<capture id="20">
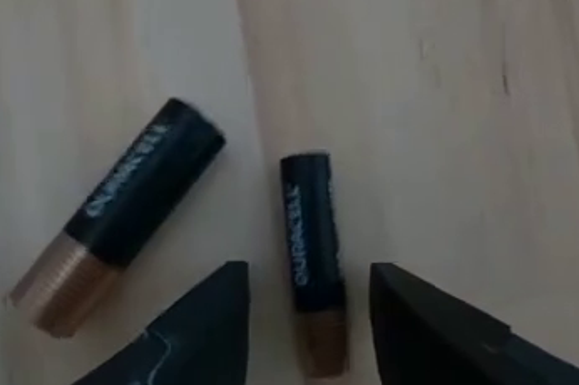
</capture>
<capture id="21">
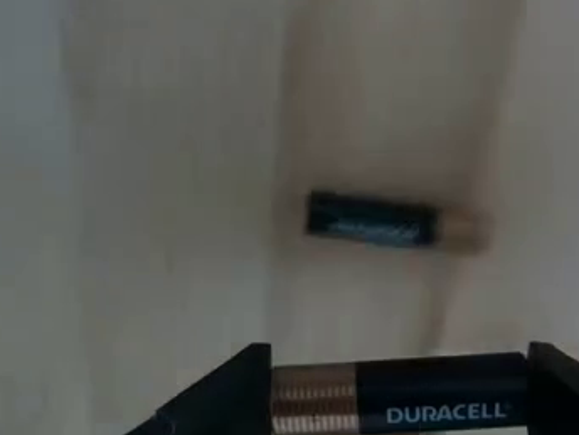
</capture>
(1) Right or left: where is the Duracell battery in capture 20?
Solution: left
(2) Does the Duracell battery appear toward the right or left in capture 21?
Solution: right
